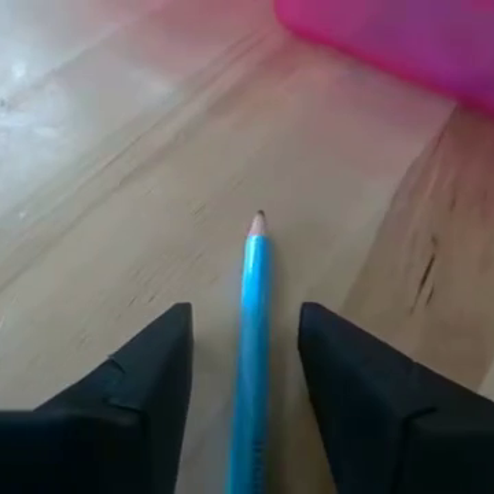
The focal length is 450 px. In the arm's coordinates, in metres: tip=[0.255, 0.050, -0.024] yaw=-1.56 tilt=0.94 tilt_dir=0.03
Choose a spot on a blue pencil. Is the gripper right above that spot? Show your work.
Blue pencil: pixel (253, 316)
Going straight down, the gripper lands at: (252, 328)
Offset right in the picture ≈ 0.000 m
Offset up in the picture ≈ 0.001 m
Picture right, in the arm's axes = (cos(yaw), sin(yaw)) = (cos(-1.56), sin(-1.56)) = (0.011, -1.000)
Picture up, in the arm's axes = (-sin(yaw), cos(yaw)) = (1.000, 0.011)
Move = offset right * picture right + offset up * picture up = 0.000 * (0.011, -1.000) + 0.001 * (1.000, 0.011) = (0.001, 0.000) m
New position = tip + move = (0.255, 0.050) + (0.001, 0.000) = (0.256, 0.050) m
Distance to move = sqrt(0.001^2 + 0.000^2) = 0.001 m
Lined up (within 0.02 m)? 0.001 < 0.02, so yes
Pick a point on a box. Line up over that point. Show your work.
Box: pixel (483, 55)
Going straight down, the gripper lands at: (252, 328)
Offset right in the picture ≈ 0.078 m
Offset up in the picture ≈ 0.085 m
Picture right, in the arm's axes = (cos(yaw), sin(yaw)) = (cos(-1.56), sin(-1.56)) = (0.011, -1.000)
Picture up, in the arm's axes = (-sin(yaw), cos(yaw)) = (1.000, 0.011)
Move = offset right * picture right + offset up * picture up = 0.078 * (0.011, -1.000) + 0.085 * (1.000, 0.011) = (0.086, -0.077) m
New position = tip + move = (0.255, 0.050) + (0.086, -0.077) = (0.341, -0.027) m
Distance to move = sqrt(0.086^2 + (-0.077)^2) = 0.115 m
Lined up to begin with (within 0.02 m)? 0.115 >= 0.02, so no
